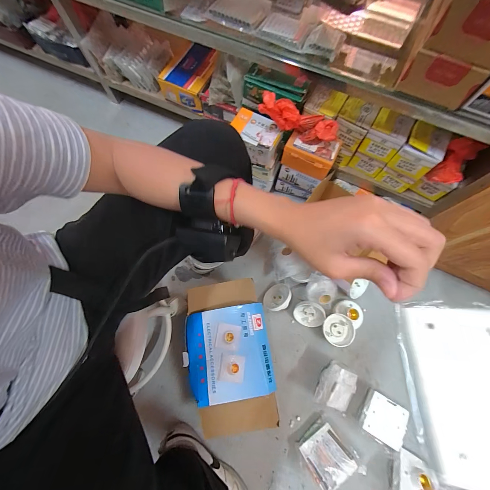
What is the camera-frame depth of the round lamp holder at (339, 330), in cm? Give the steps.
Edges: (338, 313), (338, 347)
True span parallel to the image plane ≈ 9.1 cm
Span in pixels = 347 - 313 = 34 px
Focal length ≈ 230 px
Distance = focal length * true span / span in pixels = 230 * 9.1 / 34 = 61.6 cm
